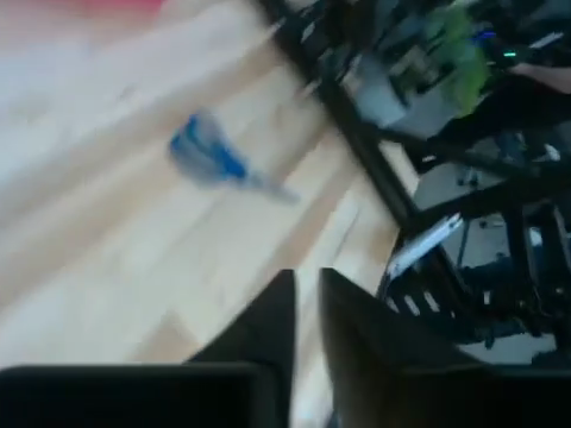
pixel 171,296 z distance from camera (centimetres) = 36.5
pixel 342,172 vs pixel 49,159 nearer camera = pixel 49,159
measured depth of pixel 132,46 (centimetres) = 41.9
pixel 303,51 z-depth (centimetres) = 63.7
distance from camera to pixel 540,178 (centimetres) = 58.0
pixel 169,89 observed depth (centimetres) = 43.7
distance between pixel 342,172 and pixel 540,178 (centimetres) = 29.6
